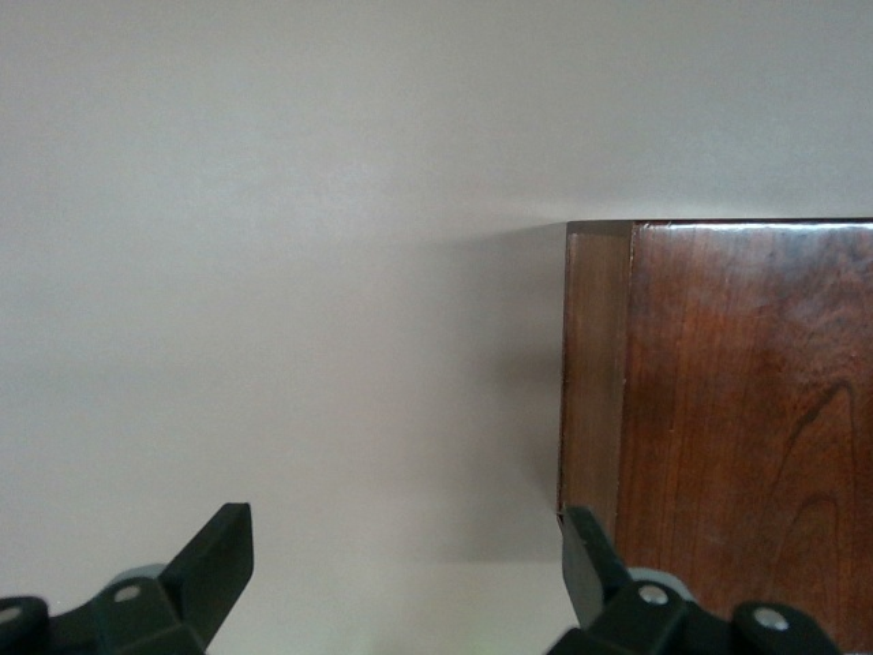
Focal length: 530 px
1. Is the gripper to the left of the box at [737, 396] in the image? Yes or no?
Yes
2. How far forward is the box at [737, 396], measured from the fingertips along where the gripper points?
It's 21.6 cm.
